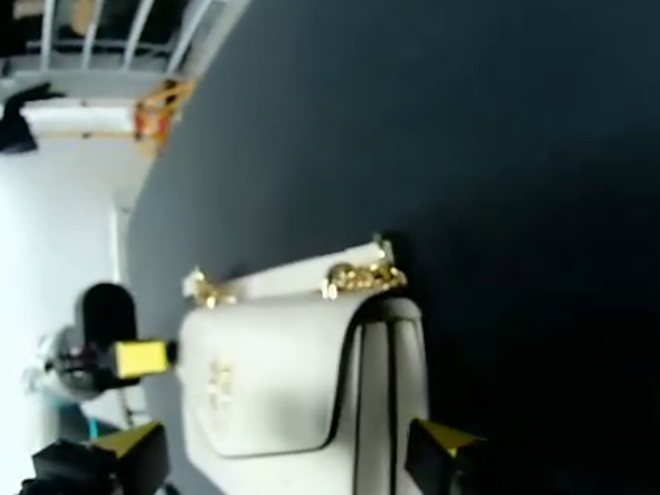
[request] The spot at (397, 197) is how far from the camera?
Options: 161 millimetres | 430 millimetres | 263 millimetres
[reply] 161 millimetres
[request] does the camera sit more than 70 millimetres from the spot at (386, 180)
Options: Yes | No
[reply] Yes
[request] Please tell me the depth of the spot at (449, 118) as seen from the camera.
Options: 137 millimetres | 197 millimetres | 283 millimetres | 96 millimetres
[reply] 137 millimetres
